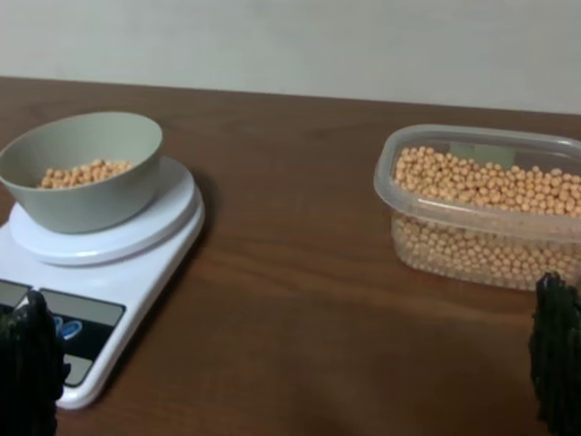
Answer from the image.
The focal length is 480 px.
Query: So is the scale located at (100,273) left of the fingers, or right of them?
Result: left
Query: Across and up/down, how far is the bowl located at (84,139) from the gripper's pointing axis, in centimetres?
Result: left: 17.2 and down: 7.4
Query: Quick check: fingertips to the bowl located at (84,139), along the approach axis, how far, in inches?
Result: 12.0
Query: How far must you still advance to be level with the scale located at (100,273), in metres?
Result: 0.195
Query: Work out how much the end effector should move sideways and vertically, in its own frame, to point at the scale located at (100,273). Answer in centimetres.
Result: left: 12.7 and down: 13.0
